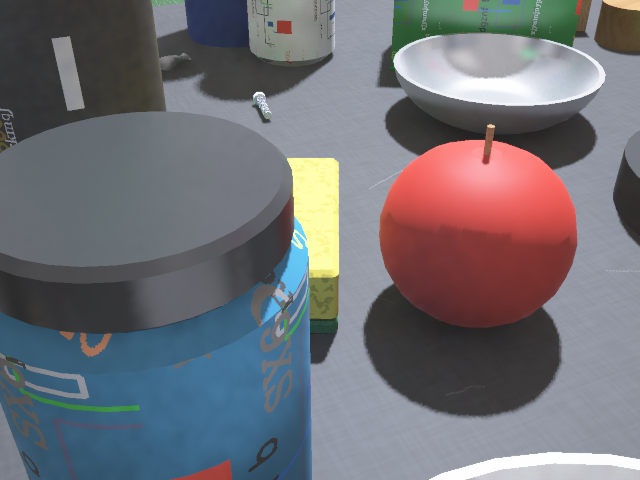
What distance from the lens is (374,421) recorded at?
0.223 m

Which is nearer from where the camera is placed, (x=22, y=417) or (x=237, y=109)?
(x=22, y=417)

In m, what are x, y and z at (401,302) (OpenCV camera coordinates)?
(0.032, 0.025, 0.273)

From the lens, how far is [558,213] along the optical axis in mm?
227

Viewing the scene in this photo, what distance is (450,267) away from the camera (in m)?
0.225

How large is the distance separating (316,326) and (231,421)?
116 mm

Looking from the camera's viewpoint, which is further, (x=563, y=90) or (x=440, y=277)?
(x=563, y=90)

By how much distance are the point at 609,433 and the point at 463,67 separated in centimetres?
28.9

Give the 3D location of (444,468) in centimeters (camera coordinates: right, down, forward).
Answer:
(3.7, 6.9, 20.8)

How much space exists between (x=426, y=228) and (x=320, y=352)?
6.0cm

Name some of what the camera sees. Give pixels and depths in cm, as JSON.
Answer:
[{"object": "bolt", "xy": [262, 104], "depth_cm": 41.8}, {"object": "bowl", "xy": [497, 79], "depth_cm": 44.7}]

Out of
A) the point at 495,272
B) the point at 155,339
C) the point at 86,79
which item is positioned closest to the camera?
the point at 155,339

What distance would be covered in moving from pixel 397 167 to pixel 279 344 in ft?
0.774

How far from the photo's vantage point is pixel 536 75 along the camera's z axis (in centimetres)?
43.8

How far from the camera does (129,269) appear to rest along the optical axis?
0.382 feet

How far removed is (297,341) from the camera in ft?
0.493

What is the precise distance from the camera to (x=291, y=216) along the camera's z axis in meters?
0.143

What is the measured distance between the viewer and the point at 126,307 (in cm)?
11.9
